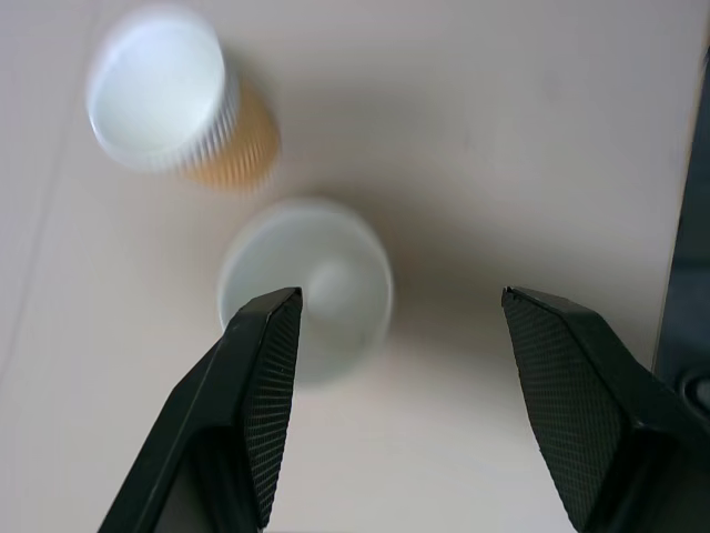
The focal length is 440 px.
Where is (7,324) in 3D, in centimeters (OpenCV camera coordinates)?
(-27.2, 4.4, 33.7)

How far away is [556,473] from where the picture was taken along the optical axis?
79 mm

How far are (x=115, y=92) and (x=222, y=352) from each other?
0.21 m

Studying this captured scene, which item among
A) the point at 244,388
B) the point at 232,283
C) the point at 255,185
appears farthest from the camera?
the point at 255,185

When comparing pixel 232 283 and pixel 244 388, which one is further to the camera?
pixel 232 283

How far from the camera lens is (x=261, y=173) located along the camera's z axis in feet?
0.89

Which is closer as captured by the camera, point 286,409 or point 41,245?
point 286,409

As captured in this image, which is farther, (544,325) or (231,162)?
(231,162)

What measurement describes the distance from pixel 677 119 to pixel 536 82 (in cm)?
7.5

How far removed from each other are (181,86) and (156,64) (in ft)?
0.06

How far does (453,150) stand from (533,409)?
19.4 cm

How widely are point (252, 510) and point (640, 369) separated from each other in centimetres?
6.4

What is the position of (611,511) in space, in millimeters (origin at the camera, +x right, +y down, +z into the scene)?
(39, 37, 65)

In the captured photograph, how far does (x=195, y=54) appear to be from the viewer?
215mm

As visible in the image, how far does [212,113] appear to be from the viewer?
209 mm

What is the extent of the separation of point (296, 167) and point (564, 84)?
0.16 metres

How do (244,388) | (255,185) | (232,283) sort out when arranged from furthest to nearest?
(255,185), (232,283), (244,388)

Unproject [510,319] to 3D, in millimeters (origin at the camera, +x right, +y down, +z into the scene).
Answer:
(36, 12, 102)

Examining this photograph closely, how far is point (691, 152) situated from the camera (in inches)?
9.14

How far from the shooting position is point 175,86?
0.734 feet

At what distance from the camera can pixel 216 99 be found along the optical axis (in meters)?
0.21

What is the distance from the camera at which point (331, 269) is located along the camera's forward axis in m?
0.23

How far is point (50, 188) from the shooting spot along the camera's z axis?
32.9cm
